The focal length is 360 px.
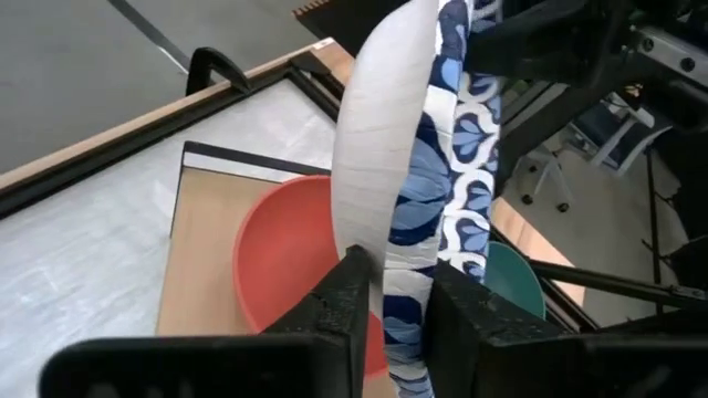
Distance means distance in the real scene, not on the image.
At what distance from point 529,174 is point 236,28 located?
2.361 m

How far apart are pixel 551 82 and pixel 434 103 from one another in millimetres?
162

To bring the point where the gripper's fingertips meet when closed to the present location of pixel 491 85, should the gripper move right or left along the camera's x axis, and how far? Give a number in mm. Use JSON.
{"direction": "right", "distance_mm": 62}

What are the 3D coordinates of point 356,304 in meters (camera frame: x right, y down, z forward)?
(0.000, 0.020, 0.070)

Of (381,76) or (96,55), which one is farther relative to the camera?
(96,55)

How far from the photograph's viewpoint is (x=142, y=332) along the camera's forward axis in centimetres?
37.2

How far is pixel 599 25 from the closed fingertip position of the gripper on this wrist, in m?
0.168

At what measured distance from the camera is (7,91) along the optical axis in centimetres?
130.7

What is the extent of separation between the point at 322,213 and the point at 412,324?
22.2cm

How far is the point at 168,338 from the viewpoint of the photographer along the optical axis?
36mm

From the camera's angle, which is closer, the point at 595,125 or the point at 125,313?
the point at 125,313

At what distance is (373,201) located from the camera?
93 mm

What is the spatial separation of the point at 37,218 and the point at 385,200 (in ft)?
1.484

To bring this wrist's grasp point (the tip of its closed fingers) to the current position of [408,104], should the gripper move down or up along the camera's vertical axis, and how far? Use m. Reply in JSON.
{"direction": "up", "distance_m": 0.043}

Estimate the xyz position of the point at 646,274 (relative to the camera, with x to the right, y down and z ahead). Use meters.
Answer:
(2.479, 0.619, 3.042)

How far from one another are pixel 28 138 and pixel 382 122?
166.2 cm

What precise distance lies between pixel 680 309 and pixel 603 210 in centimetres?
311.3

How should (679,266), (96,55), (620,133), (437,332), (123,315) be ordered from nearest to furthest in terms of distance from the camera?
(437,332) < (123,315) < (96,55) < (620,133) < (679,266)

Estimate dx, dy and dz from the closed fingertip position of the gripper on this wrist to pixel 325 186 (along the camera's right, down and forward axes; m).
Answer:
(-0.036, -0.032, 0.179)

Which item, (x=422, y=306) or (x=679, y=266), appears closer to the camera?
(x=422, y=306)

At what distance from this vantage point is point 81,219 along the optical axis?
1.299 ft

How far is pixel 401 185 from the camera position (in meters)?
0.083

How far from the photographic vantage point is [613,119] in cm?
212.6

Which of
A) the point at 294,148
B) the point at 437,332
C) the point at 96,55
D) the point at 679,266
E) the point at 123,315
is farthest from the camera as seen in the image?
the point at 679,266

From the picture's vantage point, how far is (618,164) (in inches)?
82.57

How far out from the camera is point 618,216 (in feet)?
10.763

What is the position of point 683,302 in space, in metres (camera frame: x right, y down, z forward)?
(0.479, 0.147, 0.522)
